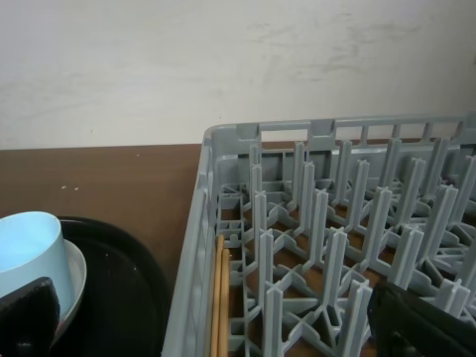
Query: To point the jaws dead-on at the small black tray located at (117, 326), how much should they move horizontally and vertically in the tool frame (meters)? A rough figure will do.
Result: Move the gripper 0.08 m left and 0.17 m down.
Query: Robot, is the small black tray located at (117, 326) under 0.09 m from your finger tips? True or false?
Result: false
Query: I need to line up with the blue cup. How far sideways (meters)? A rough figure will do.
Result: Roughly 0.18 m left for the blue cup.
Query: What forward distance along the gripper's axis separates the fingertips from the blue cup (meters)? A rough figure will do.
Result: Still 0.16 m.
